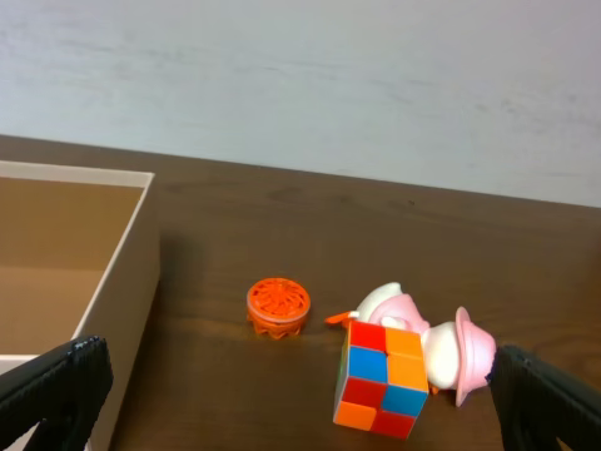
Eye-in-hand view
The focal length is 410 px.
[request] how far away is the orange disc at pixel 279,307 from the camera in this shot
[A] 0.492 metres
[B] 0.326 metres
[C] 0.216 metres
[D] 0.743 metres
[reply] [B]
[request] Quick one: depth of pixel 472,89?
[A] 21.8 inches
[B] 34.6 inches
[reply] [A]
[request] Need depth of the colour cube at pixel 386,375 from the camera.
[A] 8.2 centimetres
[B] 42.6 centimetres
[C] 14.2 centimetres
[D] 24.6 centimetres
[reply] [D]
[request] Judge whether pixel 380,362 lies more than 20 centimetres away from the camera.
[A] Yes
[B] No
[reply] [A]
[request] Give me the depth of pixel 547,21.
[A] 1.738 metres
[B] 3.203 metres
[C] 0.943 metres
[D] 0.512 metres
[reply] [D]
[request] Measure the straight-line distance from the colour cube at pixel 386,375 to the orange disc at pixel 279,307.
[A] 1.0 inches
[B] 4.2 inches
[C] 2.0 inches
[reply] [B]
